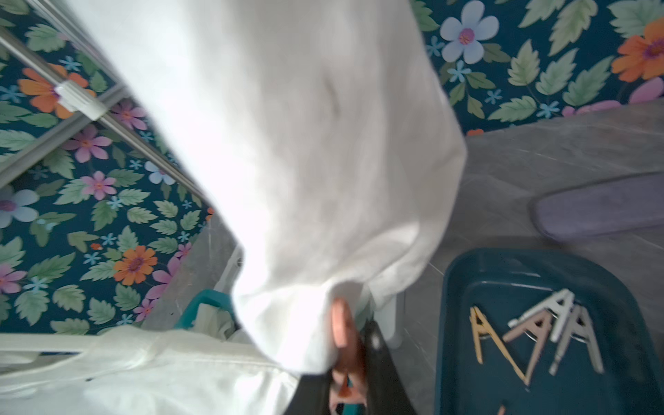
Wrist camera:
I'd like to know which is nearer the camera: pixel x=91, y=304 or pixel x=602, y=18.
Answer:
pixel x=602, y=18
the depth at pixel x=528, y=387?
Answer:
244 mm
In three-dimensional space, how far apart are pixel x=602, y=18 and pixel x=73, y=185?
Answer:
1085 mm
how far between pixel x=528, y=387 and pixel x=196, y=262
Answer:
764 mm
